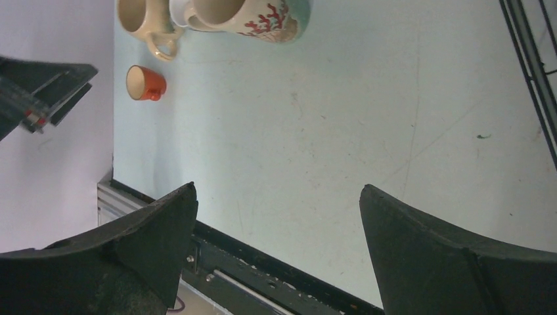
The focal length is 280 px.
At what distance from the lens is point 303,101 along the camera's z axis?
0.411m

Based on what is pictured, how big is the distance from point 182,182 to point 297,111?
299 millimetres

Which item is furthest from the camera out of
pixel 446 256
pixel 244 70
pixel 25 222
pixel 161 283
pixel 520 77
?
pixel 25 222

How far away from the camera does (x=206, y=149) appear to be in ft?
1.735

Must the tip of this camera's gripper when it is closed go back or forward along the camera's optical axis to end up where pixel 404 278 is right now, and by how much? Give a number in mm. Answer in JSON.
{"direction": "back", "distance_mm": 52}

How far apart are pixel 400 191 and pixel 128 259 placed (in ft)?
1.098

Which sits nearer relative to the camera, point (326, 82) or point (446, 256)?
point (446, 256)

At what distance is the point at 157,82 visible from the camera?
1.780 ft

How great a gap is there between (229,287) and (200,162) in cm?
24.5

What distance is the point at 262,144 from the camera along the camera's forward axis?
0.459 meters

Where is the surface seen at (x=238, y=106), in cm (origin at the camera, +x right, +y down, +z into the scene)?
(-7.2, -8.6, 47.6)

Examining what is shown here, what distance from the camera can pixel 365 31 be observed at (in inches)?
13.88

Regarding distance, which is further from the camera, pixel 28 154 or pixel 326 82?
pixel 28 154

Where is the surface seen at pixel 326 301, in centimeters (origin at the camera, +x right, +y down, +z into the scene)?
(7.0, 21.9, 43.0)

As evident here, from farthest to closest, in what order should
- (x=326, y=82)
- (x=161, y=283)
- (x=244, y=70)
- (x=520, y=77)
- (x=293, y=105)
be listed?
(x=244, y=70) > (x=293, y=105) > (x=326, y=82) > (x=520, y=77) > (x=161, y=283)

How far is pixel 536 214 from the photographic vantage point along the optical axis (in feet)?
0.936

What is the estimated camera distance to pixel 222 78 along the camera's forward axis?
19.16 inches

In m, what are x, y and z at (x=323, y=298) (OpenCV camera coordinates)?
(0.065, 0.217, 0.432)

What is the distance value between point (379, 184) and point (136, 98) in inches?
18.07

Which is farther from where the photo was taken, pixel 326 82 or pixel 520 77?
pixel 326 82

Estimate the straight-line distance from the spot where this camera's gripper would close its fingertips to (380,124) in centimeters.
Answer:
25.1

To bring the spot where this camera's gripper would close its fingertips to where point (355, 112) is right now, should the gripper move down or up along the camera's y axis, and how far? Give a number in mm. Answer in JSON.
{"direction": "up", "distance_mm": 76}

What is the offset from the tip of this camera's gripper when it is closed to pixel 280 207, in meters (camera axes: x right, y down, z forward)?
(0.000, 0.063, 0.306)

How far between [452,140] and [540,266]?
31.1 cm

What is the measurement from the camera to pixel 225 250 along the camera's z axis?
21.10 inches

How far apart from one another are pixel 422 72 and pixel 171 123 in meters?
0.460

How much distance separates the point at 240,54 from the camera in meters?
0.461
